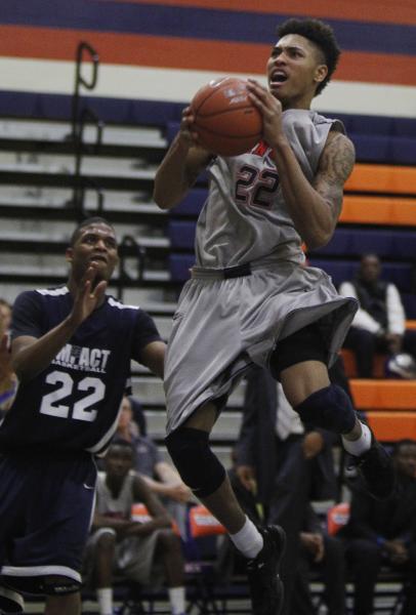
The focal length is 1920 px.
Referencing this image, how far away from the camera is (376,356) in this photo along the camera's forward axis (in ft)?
50.0

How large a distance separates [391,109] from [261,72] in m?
1.45

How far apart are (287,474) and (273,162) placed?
444 centimetres

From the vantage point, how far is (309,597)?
1064 centimetres

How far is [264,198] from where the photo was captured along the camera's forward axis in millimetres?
6402

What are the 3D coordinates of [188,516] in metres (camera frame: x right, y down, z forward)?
(-0.12, 1.29, 11.90)

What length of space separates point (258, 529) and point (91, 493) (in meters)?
0.78

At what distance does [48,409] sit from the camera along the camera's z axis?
7.25 metres

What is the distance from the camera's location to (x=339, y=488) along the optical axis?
511 inches

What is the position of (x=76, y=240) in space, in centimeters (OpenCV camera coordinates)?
(-52, -26, 755)

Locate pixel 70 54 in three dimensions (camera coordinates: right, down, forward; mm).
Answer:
(-1305, -2392, 18170)

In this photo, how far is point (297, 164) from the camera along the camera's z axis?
5954 mm

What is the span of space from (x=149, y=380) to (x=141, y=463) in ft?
11.0

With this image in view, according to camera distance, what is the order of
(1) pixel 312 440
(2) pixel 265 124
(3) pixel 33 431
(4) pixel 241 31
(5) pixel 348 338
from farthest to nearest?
(4) pixel 241 31 > (5) pixel 348 338 > (1) pixel 312 440 > (3) pixel 33 431 > (2) pixel 265 124

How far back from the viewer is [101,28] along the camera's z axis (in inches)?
730

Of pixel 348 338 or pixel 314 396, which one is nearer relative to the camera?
pixel 314 396

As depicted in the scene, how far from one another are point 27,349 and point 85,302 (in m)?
0.41

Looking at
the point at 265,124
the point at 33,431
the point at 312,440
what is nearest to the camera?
the point at 265,124

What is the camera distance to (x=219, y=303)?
21.1 feet

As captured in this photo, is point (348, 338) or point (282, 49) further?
point (348, 338)

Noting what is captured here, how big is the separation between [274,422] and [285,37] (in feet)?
14.1

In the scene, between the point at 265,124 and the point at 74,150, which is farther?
the point at 74,150

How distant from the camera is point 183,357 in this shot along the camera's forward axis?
644cm
